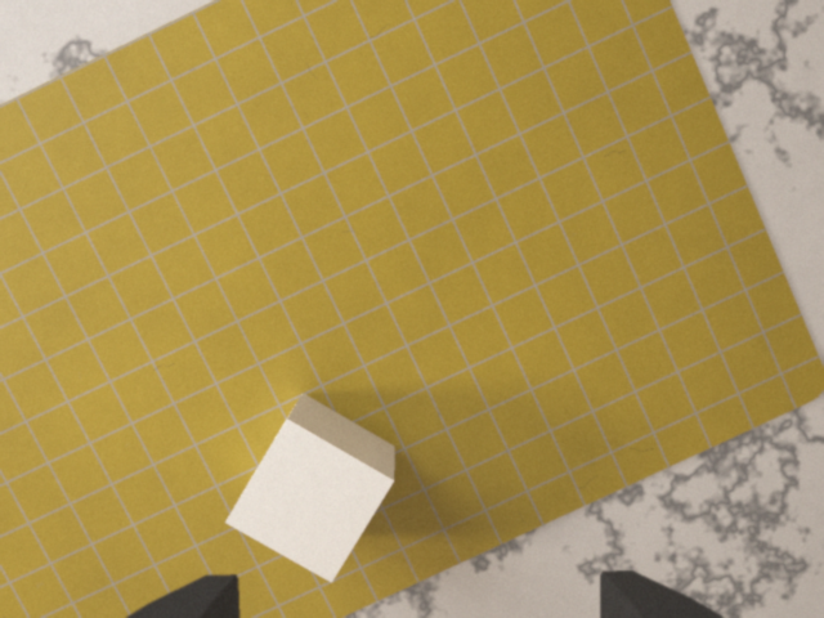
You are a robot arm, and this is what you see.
the cube separation from fingertips = 0.09m
the surface at 744,58 horizontal side vs hand = right
the surface at 0,358 offset from the jaw tips along pointing direction = 0.12m
the surface at 509,249 relative offset (hand frame) = right 0.03m, up 0.06m, forward 0.12m
the surface at 744,58 depth from viewpoint = 0.25m
the surface at 0,358 horizontal offset from tool tip = left 0.14m
